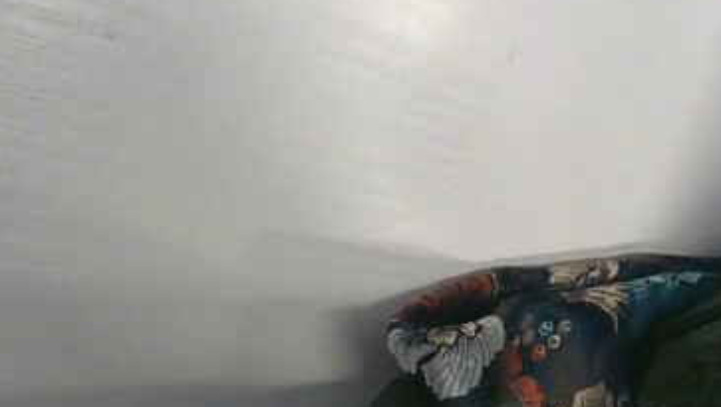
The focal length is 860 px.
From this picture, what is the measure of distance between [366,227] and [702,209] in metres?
0.09

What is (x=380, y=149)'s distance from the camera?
13.6cm

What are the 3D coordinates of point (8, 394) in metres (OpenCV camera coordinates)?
(-0.044, 0.024, 0.114)

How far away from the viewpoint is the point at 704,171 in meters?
0.18

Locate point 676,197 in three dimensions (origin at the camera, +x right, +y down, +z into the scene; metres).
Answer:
(0.067, -0.002, 0.176)

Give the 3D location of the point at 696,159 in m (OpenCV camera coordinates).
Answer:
(0.071, -0.010, 0.177)

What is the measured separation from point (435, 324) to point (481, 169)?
0.03 meters

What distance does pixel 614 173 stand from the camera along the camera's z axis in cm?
16.4

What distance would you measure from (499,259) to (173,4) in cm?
7.0

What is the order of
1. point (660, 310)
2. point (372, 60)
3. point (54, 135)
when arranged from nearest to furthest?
point (54, 135) → point (372, 60) → point (660, 310)

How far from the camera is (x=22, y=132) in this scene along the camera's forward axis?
110 millimetres

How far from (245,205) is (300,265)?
13mm

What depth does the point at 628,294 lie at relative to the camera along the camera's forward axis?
0.16 meters

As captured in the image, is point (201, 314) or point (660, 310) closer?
point (201, 314)

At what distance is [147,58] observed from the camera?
0.12 meters

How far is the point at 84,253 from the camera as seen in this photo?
0.379 ft

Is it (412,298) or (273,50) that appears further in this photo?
(412,298)

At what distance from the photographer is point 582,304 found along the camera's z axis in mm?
153

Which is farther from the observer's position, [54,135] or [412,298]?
[412,298]

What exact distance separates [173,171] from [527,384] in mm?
68

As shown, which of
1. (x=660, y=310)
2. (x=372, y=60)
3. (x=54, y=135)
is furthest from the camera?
(x=660, y=310)

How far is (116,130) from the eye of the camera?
0.12 m

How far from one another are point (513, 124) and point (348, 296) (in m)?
0.04
